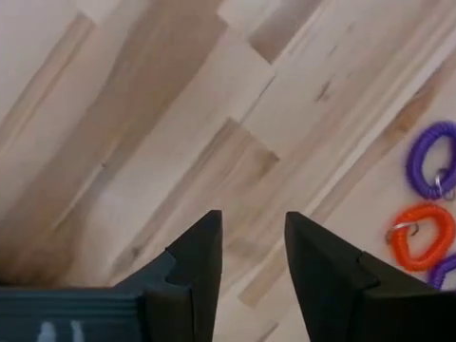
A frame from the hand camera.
What forward distance along the gripper's pointing direction separates the fingertips from the purple coil at (x=445, y=128)?
Looks like 12 centimetres.
if the hand moves 30 centimetres straight ahead, does it still fall short of the orange coil keychain at (x=426, y=210)
(yes/no)
No.
What planar move lines the claw up with the purple coil at (x=445, y=128), no forward motion?
The offset is 14 centimetres to the right and 1 centimetre up.
Lateral offset direction of the orange coil keychain at (x=426, y=210) relative to the TCP: left or right?
Should be right.
